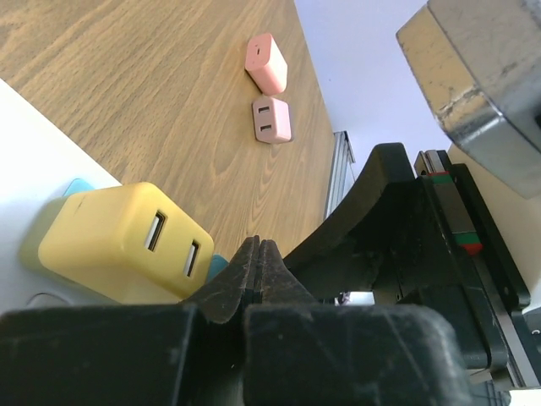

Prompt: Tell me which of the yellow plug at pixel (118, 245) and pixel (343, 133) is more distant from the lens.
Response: pixel (343, 133)

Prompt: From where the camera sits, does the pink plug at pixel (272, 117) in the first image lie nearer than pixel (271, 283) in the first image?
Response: No

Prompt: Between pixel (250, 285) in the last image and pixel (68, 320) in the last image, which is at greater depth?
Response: pixel (250, 285) in the last image

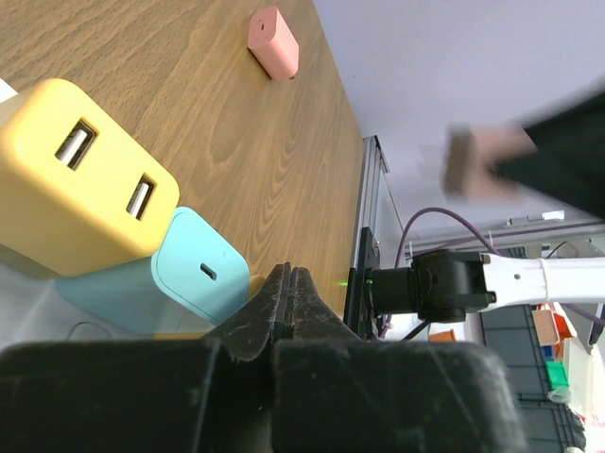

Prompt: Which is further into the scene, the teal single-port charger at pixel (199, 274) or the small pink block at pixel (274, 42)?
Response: small pink block

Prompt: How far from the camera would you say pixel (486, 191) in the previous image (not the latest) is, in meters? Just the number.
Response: 0.106

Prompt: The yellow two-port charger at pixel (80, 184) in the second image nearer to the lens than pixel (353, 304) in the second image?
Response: Yes

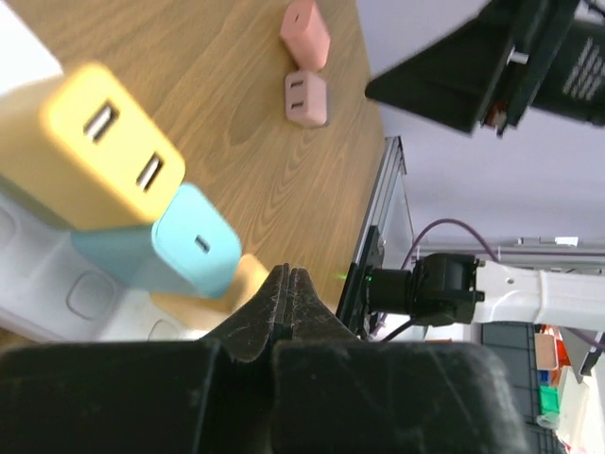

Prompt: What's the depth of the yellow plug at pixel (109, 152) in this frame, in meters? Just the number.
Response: 0.092

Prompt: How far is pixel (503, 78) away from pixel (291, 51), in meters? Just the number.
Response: 0.180

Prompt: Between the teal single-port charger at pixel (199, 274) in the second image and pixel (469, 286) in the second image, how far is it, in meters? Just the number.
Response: 0.392

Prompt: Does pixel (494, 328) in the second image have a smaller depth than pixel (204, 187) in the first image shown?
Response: No

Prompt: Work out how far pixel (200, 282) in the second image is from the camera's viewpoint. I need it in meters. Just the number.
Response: 0.108

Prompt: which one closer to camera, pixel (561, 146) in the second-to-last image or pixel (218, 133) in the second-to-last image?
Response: pixel (561, 146) in the second-to-last image

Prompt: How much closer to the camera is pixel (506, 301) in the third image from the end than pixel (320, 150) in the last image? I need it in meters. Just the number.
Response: 0.308

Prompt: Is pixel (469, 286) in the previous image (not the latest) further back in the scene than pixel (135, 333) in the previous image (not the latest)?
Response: Yes

